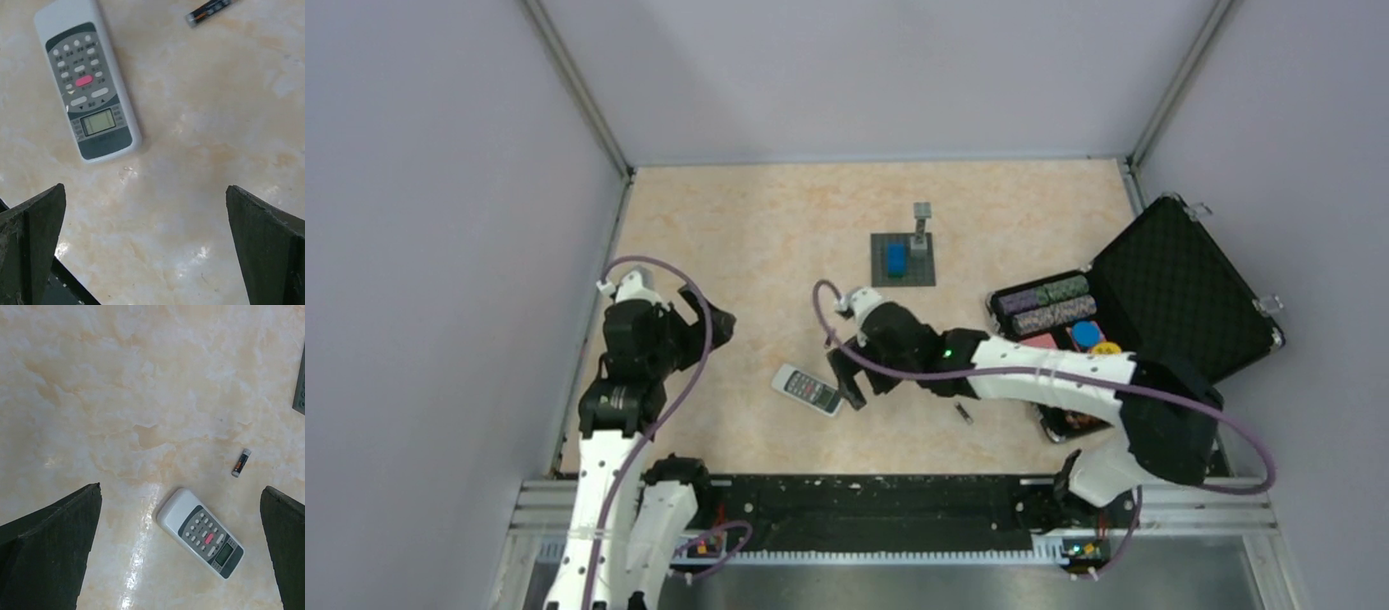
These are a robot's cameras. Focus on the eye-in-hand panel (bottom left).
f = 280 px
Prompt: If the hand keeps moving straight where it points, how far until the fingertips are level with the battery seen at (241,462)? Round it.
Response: Approximately 16 centimeters.

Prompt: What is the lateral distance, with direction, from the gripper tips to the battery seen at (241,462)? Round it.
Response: Right 9 centimeters.

